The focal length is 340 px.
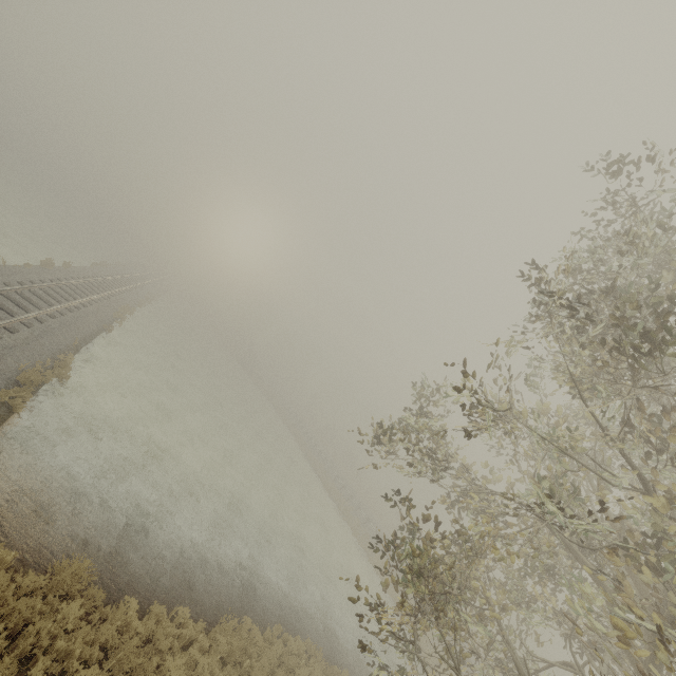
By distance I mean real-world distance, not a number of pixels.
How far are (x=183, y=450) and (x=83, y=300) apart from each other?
42.1ft

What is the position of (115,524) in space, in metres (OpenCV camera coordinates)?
(-7.13, 5.98, 10.84)

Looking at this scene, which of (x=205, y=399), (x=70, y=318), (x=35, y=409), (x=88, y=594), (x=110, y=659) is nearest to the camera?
(x=110, y=659)

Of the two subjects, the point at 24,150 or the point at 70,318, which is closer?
the point at 70,318

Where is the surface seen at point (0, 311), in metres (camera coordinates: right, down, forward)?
(-14.06, -1.12, 14.09)

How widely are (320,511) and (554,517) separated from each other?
1118 inches

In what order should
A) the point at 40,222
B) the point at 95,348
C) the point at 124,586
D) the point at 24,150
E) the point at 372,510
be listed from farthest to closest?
the point at 24,150
the point at 372,510
the point at 40,222
the point at 95,348
the point at 124,586

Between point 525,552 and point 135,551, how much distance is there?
36.8 feet

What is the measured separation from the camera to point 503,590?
7.82 m

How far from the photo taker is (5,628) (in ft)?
21.5

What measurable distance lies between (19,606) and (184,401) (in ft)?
68.7

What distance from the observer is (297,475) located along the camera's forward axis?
33.9 meters

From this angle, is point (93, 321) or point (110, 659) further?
point (93, 321)

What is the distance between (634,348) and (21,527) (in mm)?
13235

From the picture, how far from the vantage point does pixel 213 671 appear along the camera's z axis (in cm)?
892

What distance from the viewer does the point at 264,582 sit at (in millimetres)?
14492

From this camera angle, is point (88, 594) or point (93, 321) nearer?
point (88, 594)
